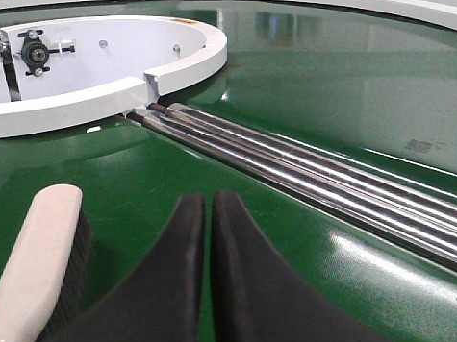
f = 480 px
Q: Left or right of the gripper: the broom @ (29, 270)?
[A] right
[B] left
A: B
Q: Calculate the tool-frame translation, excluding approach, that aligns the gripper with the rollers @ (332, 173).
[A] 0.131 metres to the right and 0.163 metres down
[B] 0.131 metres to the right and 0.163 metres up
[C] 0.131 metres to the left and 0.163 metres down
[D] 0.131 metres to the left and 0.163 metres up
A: A
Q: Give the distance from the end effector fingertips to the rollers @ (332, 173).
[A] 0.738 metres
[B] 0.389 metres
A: B
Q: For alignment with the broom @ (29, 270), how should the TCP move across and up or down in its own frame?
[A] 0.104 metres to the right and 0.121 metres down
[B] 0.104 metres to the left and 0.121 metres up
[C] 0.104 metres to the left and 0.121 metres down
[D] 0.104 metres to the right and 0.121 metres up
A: C
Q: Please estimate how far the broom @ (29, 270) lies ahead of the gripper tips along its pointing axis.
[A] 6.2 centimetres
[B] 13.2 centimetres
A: B
